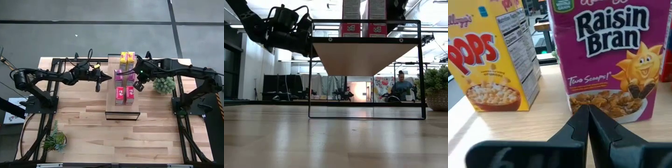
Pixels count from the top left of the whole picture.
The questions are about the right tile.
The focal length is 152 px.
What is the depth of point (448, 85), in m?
2.463
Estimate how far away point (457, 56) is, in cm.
14.7
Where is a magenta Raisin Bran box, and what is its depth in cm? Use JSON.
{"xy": [612, 55], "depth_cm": 10.5}
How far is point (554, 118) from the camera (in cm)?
16.1
